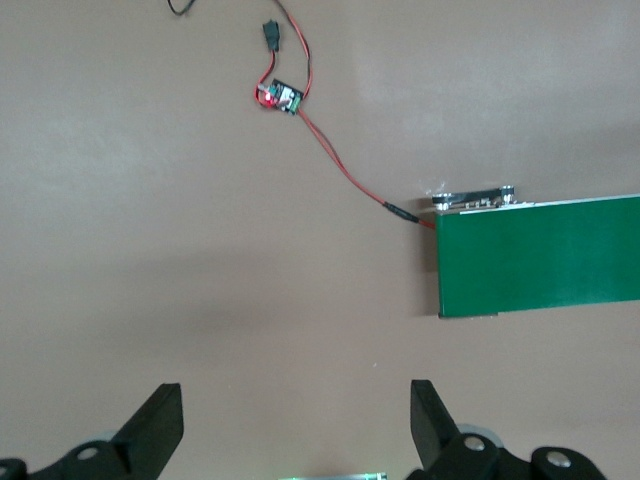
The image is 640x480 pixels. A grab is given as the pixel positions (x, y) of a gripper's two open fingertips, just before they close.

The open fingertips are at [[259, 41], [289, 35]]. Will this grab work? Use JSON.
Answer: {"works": true}

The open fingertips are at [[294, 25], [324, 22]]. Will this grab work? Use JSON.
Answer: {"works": false, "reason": "misses"}

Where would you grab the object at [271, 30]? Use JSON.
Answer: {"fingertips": [[259, 39], [288, 35]]}

